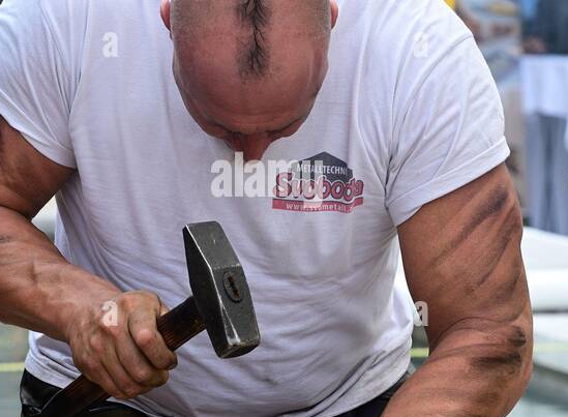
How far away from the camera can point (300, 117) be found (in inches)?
113

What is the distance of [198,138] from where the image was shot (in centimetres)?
302

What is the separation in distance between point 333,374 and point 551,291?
15.2ft

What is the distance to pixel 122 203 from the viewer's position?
3069 mm

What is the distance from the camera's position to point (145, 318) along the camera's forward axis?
272 cm

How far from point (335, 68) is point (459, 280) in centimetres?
38

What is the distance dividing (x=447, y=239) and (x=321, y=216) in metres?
0.20

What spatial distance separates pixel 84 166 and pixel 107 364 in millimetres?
421

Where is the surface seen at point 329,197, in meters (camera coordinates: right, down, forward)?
(0.07, -0.02, 3.02)

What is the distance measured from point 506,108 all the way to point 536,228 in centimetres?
69

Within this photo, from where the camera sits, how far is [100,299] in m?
2.88

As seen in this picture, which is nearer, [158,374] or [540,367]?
[158,374]

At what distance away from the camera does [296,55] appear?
109 inches

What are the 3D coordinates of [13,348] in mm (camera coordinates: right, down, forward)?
(-1217, 629, 8921)

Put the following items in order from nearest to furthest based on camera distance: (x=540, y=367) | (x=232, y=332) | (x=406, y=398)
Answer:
1. (x=232, y=332)
2. (x=406, y=398)
3. (x=540, y=367)

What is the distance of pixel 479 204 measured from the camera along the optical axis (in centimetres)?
305

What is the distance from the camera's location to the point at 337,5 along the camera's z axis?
2989mm

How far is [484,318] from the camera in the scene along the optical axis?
308cm

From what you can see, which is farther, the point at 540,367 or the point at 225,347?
the point at 540,367

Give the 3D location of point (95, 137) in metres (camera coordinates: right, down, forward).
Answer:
(-0.29, -0.11, 3.04)

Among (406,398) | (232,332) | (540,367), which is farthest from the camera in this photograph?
(540,367)

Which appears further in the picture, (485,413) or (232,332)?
(485,413)

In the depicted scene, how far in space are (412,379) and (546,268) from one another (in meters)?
5.30
